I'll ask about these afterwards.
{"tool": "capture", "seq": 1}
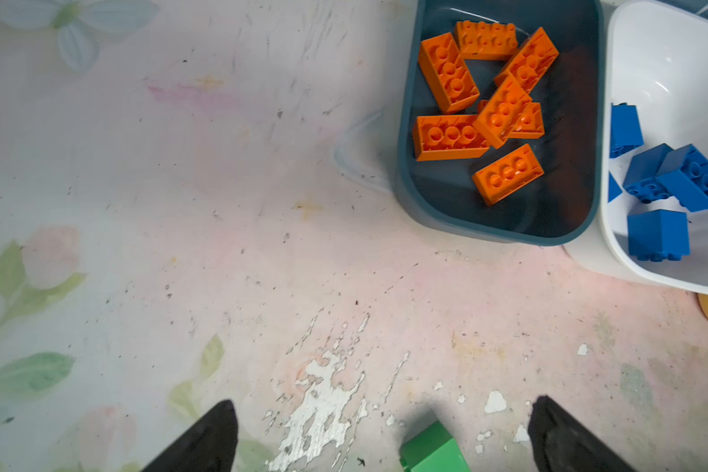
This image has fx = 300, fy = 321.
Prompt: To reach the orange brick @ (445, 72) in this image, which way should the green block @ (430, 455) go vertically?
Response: up

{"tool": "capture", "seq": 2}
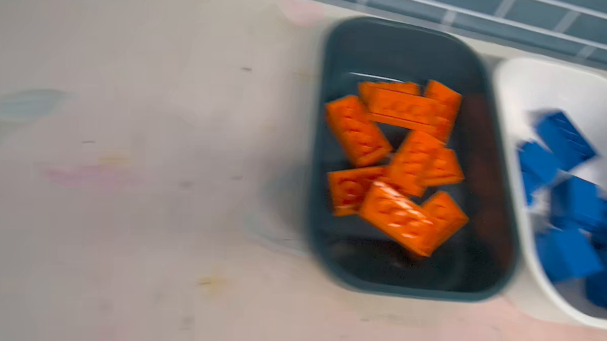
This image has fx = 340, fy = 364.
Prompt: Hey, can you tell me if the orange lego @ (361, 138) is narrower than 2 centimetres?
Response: no

